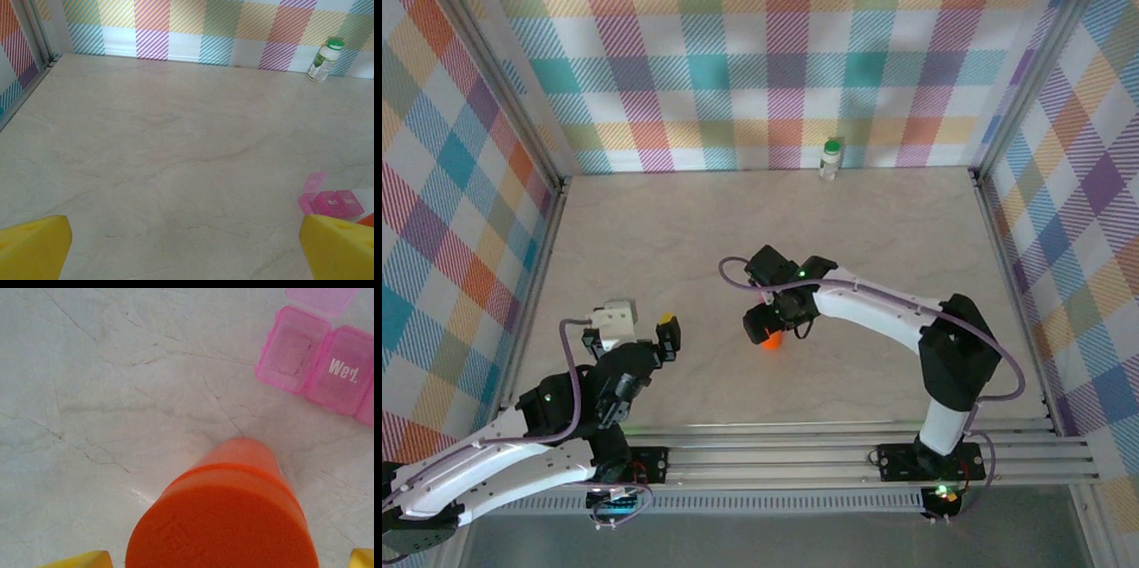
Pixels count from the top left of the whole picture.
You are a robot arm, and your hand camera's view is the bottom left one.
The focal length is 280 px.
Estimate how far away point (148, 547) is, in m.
0.072
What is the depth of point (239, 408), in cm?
16.9
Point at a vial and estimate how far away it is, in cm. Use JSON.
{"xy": [224, 551], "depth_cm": 7.0}
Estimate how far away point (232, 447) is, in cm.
13.2
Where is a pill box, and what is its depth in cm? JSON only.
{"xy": [348, 380], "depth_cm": 13.8}
